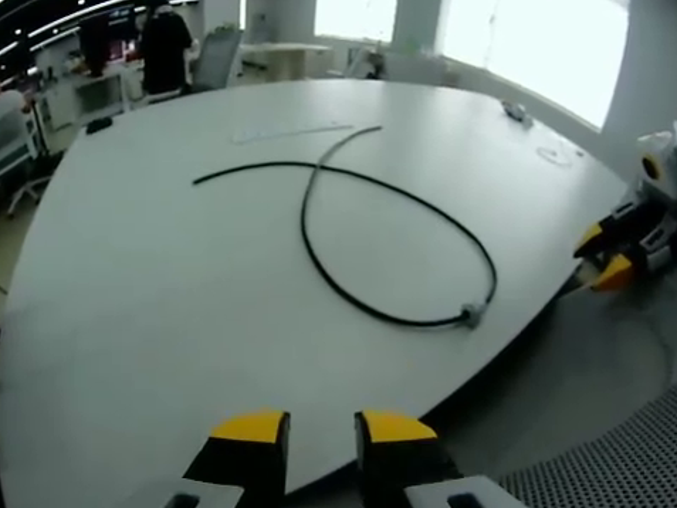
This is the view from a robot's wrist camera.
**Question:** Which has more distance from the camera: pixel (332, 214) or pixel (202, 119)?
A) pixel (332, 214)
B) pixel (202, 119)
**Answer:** B)

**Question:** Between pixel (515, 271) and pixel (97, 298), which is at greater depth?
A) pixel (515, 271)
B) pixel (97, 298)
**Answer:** A)

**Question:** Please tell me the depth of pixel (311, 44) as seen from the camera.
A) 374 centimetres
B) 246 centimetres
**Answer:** A)

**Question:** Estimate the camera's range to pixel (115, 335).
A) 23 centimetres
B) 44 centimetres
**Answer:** A)

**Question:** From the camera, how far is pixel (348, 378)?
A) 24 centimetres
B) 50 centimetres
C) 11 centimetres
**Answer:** A)

